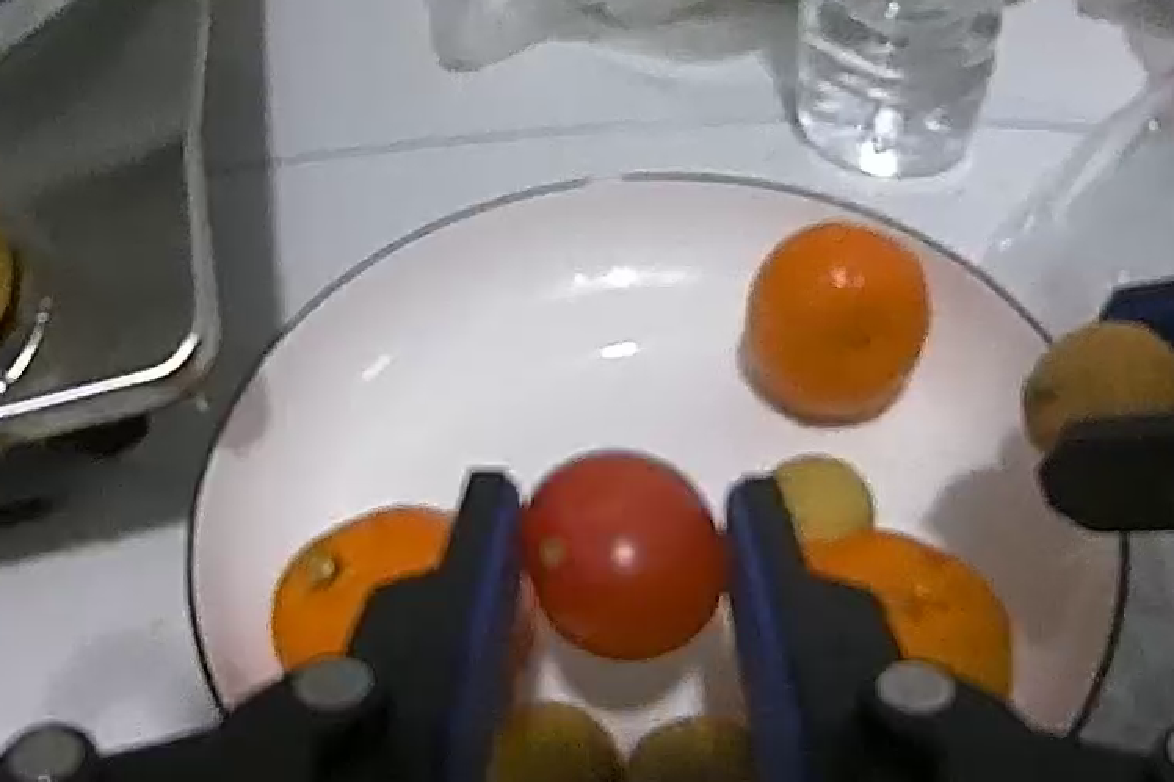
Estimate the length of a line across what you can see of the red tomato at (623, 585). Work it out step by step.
Actual size ≈ 2.7 cm
Edges: (623, 450), (623, 663)
Size in the image = 663 - 450 = 213 px
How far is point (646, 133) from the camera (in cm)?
31.6
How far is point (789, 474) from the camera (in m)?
0.171
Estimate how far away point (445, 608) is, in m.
0.092
